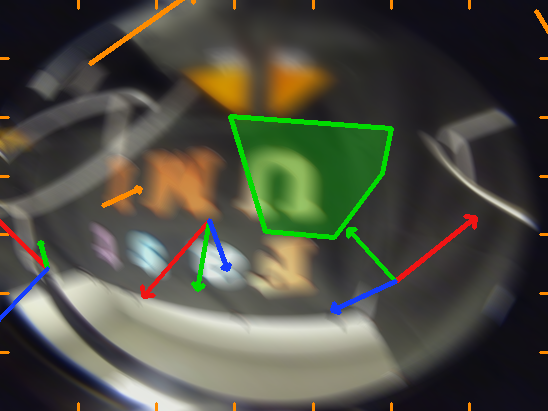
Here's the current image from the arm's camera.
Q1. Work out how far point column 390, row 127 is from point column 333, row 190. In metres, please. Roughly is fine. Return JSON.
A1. {"value_m": 0.41}

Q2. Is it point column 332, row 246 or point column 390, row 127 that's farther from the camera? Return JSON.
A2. {"value": "point column 332, row 246"}

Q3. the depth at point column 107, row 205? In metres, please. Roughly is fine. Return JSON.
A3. {"value_m": 0.66}

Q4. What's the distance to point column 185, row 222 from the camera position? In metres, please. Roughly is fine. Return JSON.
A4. {"value_m": 0.71}

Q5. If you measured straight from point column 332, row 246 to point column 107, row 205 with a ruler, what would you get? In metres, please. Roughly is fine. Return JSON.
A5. {"value_m": 1.17}

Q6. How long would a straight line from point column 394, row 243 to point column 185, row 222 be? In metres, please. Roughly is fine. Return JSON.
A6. {"value_m": 0.89}

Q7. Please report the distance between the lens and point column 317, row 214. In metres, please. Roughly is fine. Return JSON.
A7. {"value_m": 0.76}

